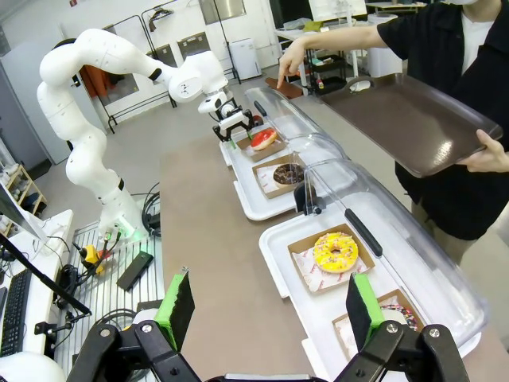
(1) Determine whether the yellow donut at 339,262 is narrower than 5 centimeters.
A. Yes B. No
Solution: B
